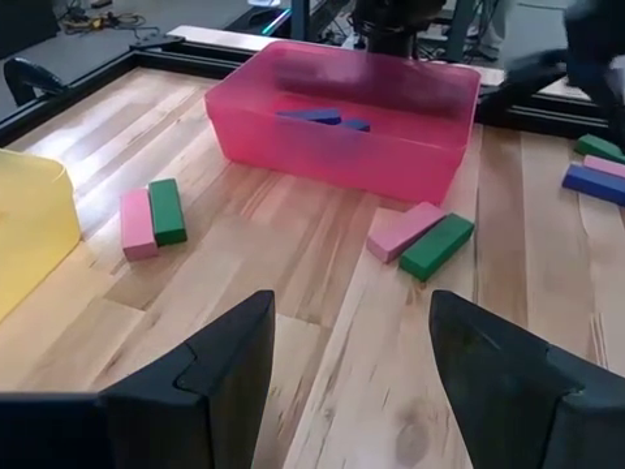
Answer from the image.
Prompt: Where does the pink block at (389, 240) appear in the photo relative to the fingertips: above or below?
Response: The pink block at (389, 240) appears above the fingertips in the photo.

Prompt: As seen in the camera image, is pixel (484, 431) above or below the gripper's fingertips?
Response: In the camera image, pixel (484, 431) is below the gripper's fingertips.

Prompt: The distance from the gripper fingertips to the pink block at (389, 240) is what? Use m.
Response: That's about 0.244m.

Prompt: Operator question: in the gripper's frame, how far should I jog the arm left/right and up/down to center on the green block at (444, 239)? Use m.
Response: Move the gripper 0.093m to the right and 0.064m down.

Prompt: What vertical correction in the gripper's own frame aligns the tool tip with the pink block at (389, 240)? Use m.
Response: The TCP, moving up or down in gripper coordinates to center on the pink block at (389, 240), needs to go 0.065m down.

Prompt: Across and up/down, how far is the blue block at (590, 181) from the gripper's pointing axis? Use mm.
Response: The sideways and vertical offset from the gripper's axis to the blue block at (590, 181) is 260mm to the right and 34mm down.

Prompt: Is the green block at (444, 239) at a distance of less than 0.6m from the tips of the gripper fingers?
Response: Yes

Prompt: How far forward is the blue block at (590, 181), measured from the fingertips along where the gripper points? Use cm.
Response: 31.7cm.

